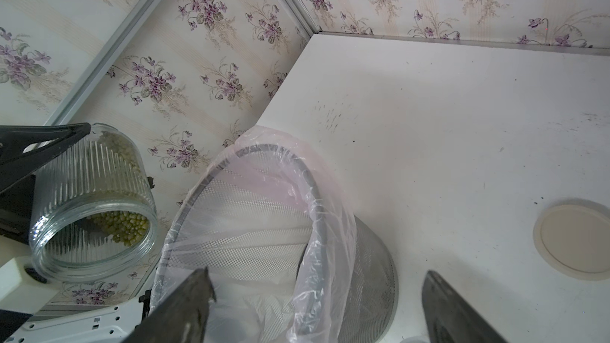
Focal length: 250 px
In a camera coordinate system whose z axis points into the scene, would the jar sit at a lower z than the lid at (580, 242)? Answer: yes
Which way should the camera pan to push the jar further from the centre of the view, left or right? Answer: right
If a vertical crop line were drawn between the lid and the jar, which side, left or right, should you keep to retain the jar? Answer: left
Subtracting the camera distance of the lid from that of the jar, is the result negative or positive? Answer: negative
